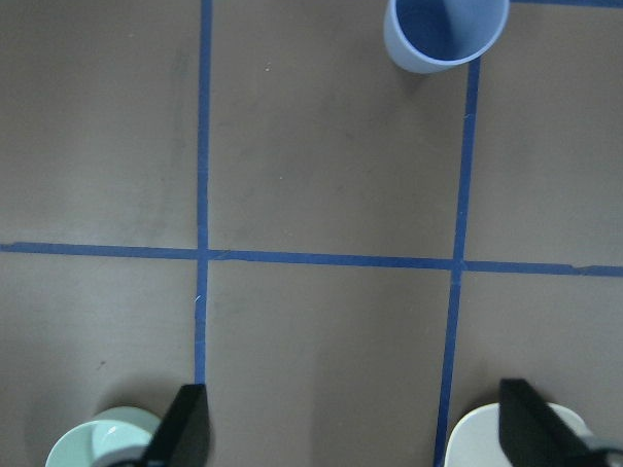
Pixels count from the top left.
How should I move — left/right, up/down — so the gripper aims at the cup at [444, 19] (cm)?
Just 9.5cm right and 19.8cm up.

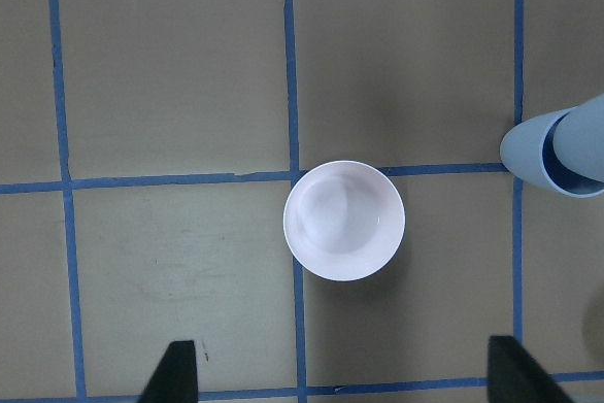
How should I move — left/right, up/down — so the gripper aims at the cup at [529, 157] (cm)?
Just 19.0cm right and 4.4cm up.

